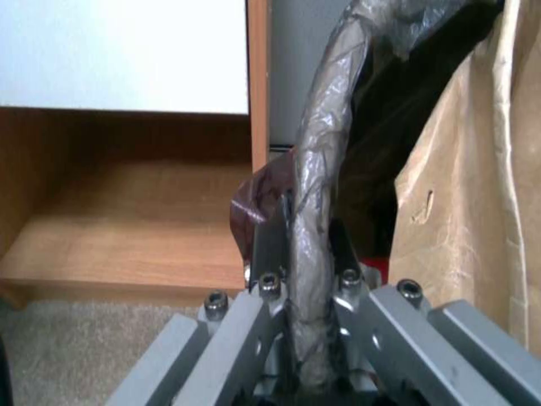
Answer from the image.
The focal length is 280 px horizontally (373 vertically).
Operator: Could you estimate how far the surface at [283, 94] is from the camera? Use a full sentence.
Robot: Along the camera's viewing axis, the surface at [283, 94] is 54cm out.
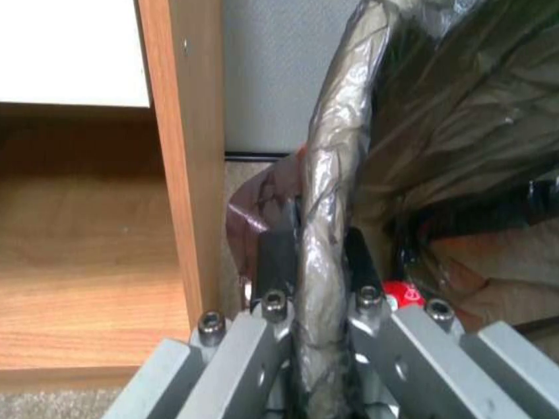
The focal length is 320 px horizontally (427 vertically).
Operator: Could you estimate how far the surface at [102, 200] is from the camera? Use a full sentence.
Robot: Along the camera's viewing axis, the surface at [102, 200] is 40cm out.
